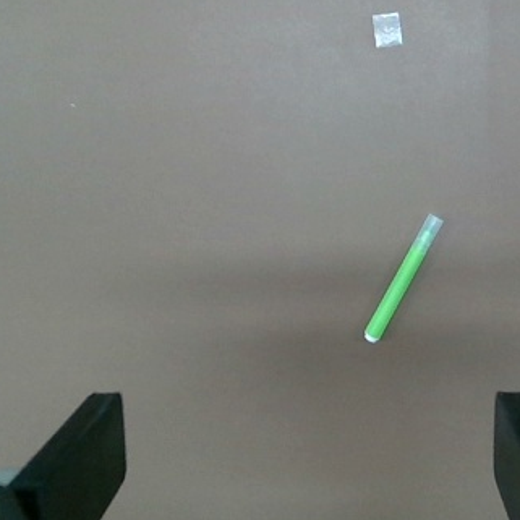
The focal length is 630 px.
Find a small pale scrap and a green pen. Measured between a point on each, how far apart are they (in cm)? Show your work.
Small pale scrap: pixel (387, 29), depth ≈ 56.8 cm
Green pen: pixel (404, 277), depth ≈ 57.1 cm
Gap across the image ≈ 22.5 cm
Depth gap = 57.1 - 56.8 = 0.3 cm
Straight-line distance = sqrt(gap across the image^2 + depth gap^2) = sqrt(22.5^2 + 0.3^2) = 22.5 cm
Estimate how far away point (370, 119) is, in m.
0.575
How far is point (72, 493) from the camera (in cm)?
12.3
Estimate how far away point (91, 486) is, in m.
0.132
